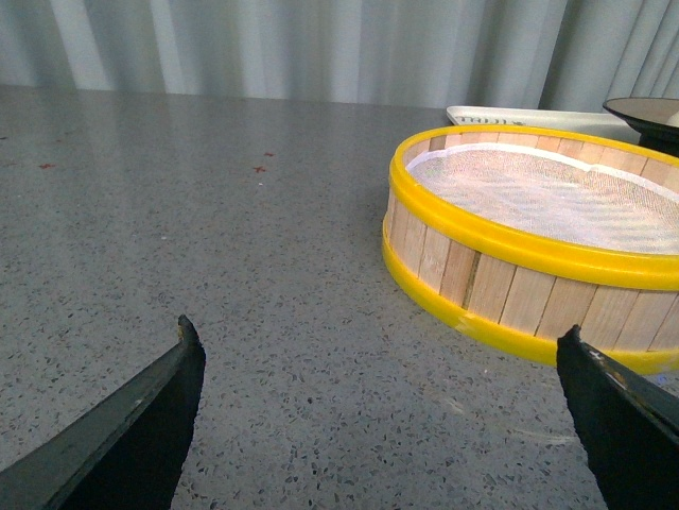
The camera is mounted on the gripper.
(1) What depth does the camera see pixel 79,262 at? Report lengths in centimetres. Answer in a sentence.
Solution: The distance from the camera to pixel 79,262 comes out to 27.5 centimetres.
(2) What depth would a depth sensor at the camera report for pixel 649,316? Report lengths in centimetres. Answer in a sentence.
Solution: The camera is separated from pixel 649,316 by 19.3 centimetres.
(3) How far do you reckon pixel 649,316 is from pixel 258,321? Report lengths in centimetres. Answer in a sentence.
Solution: A straight line from pixel 649,316 to pixel 258,321 would be 19.3 centimetres long.
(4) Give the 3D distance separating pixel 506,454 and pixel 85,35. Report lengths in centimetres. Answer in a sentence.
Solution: The direct distance between pixel 506,454 and pixel 85,35 works out to 81.1 centimetres.
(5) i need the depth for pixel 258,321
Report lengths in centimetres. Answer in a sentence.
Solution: Seen from the camera, pixel 258,321 lies at a depth of 23.5 centimetres.
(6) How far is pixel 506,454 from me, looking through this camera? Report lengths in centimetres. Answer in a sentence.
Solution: From the viewpoint of this photo, pixel 506,454 is 17.2 centimetres away.
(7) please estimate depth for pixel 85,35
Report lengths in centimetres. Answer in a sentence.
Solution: From the viewpoint of this photo, pixel 85,35 is 66.7 centimetres away.
